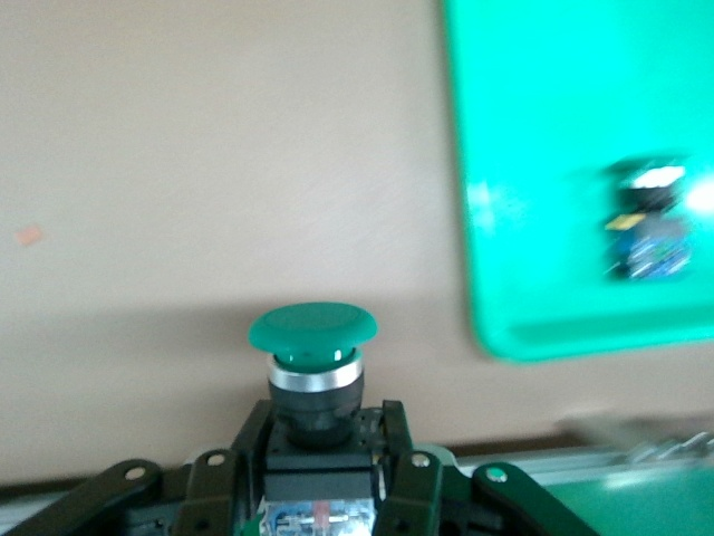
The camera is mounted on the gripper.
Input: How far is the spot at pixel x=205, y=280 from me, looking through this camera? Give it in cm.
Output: The depth is 27 cm.
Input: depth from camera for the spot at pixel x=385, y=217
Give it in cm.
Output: I'd estimate 28 cm.
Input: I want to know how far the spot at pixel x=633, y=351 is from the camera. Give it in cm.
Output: The camera is 30 cm from the spot at pixel x=633, y=351.
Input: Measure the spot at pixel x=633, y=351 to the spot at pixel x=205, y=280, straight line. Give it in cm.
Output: The distance is about 29 cm.
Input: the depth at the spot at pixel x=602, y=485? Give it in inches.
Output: Depth: 9 in.
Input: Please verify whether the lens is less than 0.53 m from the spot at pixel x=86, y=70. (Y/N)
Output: Y
